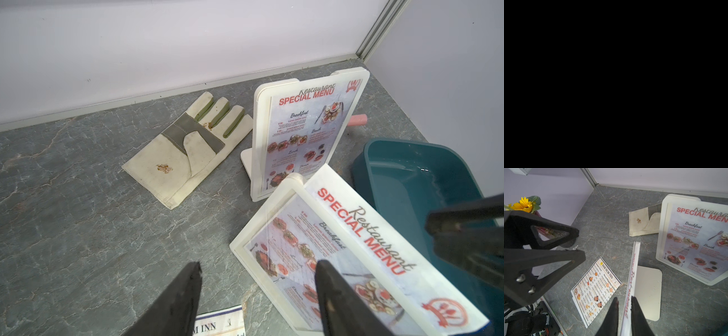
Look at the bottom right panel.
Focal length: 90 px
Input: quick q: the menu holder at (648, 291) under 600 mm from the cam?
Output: yes
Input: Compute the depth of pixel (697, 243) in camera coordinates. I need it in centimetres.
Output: approximately 18.4 cm
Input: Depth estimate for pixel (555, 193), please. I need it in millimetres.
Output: approximately 566 mm
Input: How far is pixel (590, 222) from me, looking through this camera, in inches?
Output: approximately 22.1 in
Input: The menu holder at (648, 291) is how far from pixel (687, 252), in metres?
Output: approximately 0.168 m
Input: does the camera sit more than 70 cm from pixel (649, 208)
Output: no
